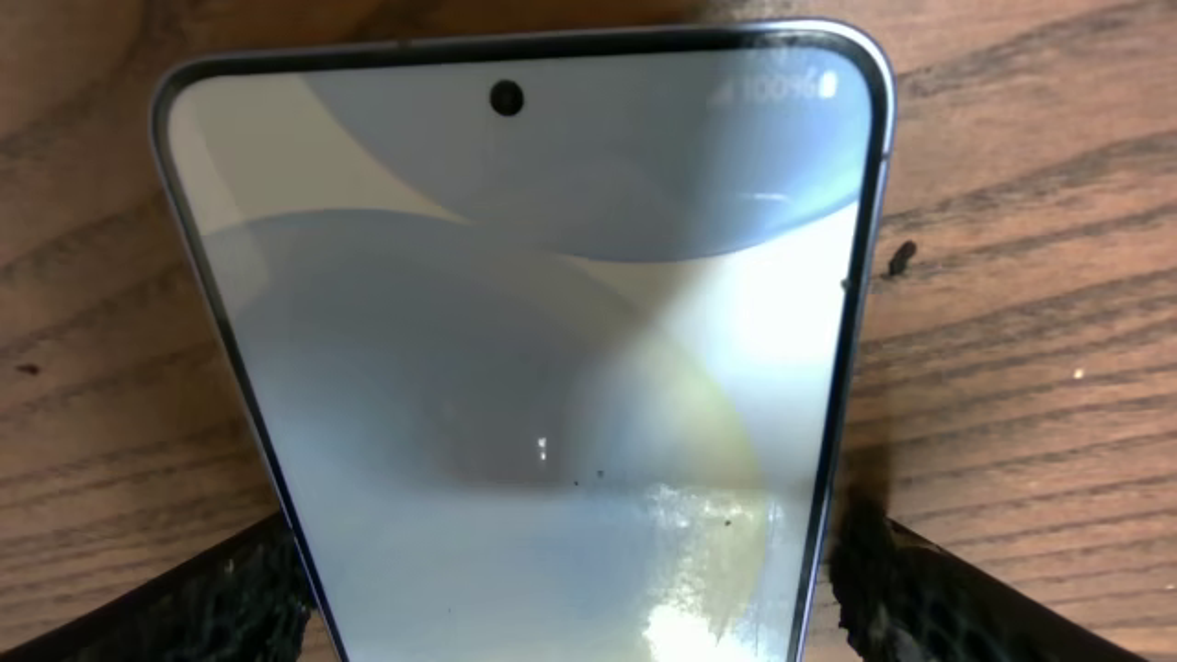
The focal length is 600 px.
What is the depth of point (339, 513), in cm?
9.0
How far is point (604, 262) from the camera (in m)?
0.071
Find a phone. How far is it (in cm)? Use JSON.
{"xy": [528, 230], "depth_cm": 7.0}
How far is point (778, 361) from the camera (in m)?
0.077
